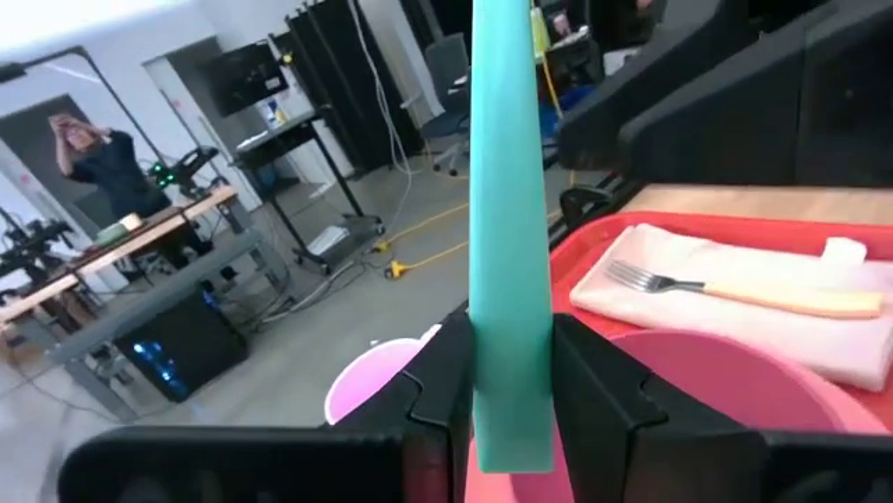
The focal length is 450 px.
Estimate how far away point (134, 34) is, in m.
4.075
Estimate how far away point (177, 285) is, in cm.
267.0
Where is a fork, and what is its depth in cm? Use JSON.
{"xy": [839, 305], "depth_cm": 31.2}
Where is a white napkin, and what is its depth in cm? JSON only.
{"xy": [842, 347], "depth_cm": 28.9}
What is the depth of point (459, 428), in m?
0.073
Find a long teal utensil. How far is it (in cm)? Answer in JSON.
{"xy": [509, 309], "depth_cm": 9.9}
